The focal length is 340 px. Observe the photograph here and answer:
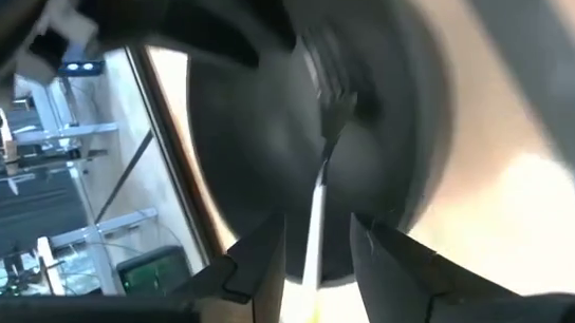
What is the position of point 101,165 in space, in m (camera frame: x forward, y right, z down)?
(3.680, -2.001, 0.041)

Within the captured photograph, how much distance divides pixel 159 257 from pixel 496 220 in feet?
9.425

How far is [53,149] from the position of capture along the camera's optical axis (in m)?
3.236

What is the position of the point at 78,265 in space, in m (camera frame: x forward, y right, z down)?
(3.046, -1.881, 0.939)

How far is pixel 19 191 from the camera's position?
344.2 cm

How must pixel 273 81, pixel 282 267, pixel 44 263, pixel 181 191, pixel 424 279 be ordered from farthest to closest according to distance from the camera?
pixel 44 263
pixel 181 191
pixel 273 81
pixel 282 267
pixel 424 279

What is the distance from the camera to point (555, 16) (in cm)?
12.9

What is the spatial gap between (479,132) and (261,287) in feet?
0.448

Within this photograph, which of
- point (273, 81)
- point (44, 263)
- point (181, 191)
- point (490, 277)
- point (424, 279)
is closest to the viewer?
point (424, 279)

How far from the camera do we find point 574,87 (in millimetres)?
128

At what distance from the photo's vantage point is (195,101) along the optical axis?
203 millimetres

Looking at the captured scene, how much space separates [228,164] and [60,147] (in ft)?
12.300

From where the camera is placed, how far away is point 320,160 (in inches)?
8.17

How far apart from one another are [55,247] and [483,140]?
3.728 meters

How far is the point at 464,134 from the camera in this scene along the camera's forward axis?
0.530 feet

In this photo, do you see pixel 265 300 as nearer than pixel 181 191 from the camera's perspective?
Yes

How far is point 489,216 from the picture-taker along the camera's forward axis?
160 mm

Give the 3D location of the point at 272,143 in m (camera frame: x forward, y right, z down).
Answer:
(0.218, -0.010, -0.012)

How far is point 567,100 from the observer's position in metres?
0.131

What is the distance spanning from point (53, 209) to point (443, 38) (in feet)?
13.945

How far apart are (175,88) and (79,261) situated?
11.027ft
